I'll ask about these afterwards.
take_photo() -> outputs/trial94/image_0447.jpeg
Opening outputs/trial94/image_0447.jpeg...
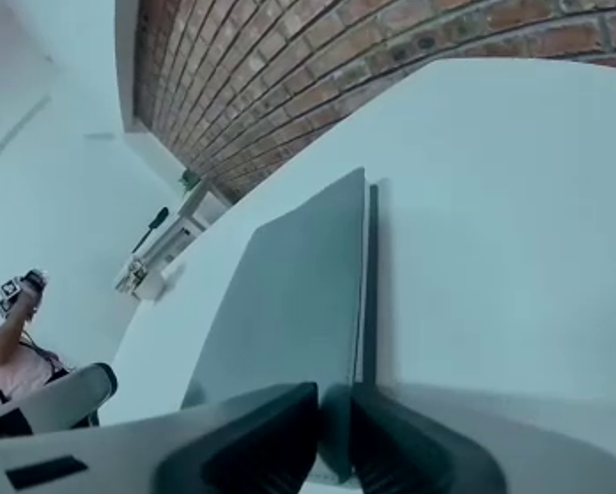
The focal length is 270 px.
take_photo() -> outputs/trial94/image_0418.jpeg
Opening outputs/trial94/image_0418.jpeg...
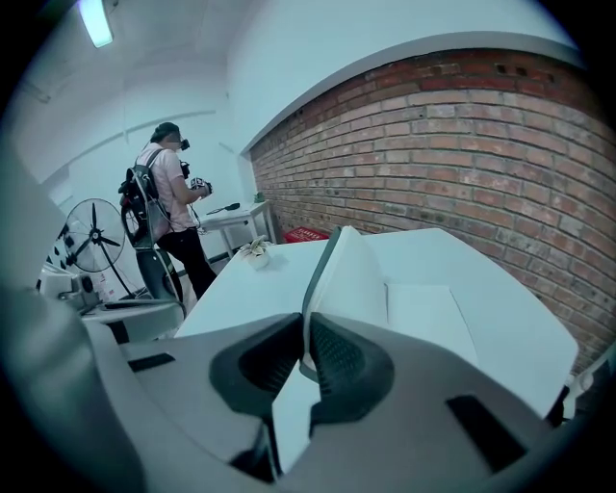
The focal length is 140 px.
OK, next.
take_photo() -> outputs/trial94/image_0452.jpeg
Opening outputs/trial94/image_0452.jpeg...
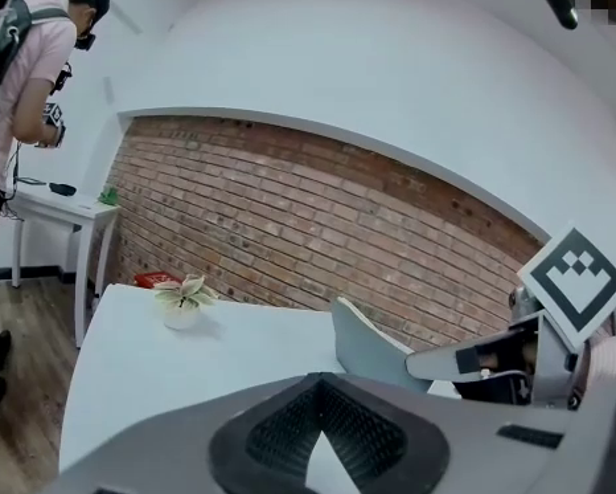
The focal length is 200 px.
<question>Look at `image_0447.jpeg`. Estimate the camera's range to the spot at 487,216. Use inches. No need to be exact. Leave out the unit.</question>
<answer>5</answer>
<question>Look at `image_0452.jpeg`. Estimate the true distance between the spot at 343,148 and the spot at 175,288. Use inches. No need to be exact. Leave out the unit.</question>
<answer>34</answer>
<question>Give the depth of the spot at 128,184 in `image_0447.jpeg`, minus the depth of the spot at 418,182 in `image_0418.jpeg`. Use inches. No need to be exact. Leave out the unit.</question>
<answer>56</answer>
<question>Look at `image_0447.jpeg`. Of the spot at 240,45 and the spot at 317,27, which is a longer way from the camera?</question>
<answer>spot at 240,45</answer>
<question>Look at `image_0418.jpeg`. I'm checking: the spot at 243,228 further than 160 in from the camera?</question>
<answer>no</answer>
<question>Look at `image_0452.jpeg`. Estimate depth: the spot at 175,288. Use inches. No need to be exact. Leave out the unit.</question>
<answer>10</answer>
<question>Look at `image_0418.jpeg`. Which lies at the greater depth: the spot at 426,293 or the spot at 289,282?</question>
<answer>spot at 289,282</answer>
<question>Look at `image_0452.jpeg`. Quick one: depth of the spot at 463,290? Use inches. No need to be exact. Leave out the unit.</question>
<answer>28</answer>
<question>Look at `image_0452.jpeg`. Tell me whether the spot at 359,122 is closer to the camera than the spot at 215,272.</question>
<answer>yes</answer>
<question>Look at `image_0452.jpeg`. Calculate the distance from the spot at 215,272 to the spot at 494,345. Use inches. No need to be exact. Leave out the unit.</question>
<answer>40</answer>
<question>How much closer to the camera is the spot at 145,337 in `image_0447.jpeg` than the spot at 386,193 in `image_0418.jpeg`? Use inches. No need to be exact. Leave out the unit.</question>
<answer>9</answer>
